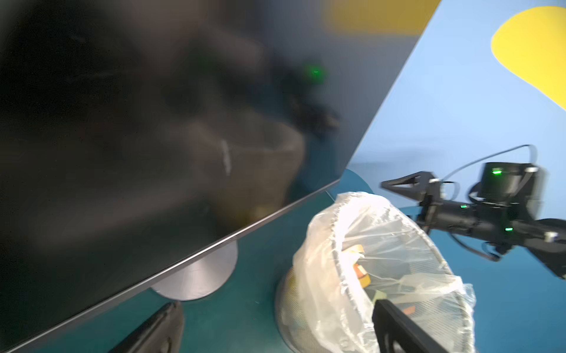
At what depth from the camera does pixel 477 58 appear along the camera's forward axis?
44.2 centimetres

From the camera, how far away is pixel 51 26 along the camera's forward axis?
0.231 ft

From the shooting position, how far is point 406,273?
314 mm

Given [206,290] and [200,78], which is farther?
[206,290]

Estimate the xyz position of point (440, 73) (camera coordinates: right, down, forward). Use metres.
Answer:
(0.398, -0.264, 0.491)

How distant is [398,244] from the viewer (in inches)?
12.46

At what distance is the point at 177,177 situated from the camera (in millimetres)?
147

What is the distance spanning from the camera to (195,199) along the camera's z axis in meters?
0.174

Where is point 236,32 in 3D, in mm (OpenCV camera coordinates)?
(-24, -81, 110)

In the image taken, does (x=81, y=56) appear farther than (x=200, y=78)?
No

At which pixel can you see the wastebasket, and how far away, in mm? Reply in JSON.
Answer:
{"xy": [337, 244], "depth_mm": 243}

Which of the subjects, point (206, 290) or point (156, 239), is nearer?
point (156, 239)

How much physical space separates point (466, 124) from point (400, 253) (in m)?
0.399

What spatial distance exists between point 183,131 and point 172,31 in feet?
0.167

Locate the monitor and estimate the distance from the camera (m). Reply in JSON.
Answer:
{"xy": [123, 153], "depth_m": 0.112}

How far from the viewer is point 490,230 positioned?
322mm

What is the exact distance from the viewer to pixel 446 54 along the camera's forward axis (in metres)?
0.474

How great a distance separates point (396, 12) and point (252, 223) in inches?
11.27

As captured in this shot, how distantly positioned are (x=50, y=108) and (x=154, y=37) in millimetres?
51
